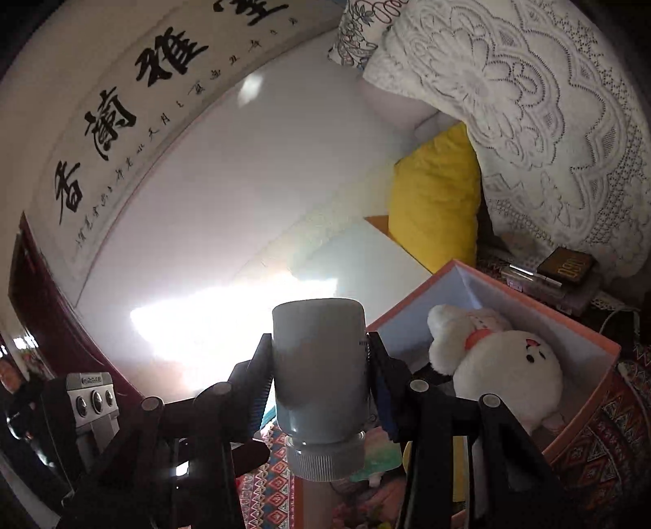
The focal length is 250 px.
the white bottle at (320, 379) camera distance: 9 centimeters
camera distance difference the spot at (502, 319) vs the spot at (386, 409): 19 centimeters
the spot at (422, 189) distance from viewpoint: 51 centimeters
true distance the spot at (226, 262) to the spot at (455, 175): 75 centimeters
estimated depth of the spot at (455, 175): 43 centimeters
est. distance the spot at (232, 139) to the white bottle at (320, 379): 85 centimeters
